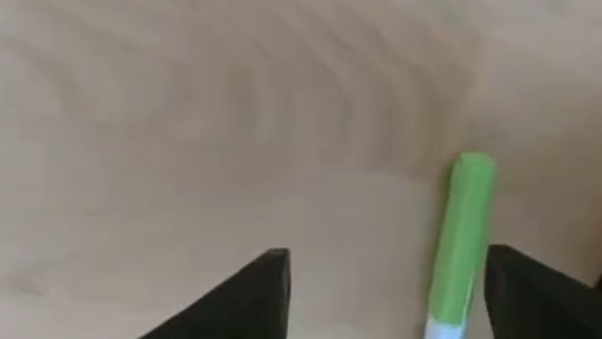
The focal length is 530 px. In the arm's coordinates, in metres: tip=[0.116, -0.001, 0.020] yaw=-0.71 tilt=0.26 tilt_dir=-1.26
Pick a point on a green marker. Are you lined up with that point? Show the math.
Green marker: at (472, 180)
Going straight down, the gripper lands at: (333, 166)
Gap right in the image ≈ 0.042 m
Gap up in the image ≈ -0.007 m
Image right, in the arm's axes = (cos(yaw), sin(yaw)) = (cos(-0.71), sin(-0.71)) = (0.758, -0.652)
Image up, in the arm's axes = (-sin(yaw), cos(yaw)) = (0.652, 0.758)
Move = gap right * image right + gap up * image up = 0.042 * (0.758, -0.652) + (-0.007) * (0.652, 0.758) = (0.027, -0.033) m
Target = tip + move = (0.116, -0.001) + (0.027, -0.033) = (0.143, -0.034) m
Distance to move = sqrt(0.027^2 + (-0.033)^2) = 0.043 m
Lined up (within 0.02 m)? 0.043 >= 0.02, so no
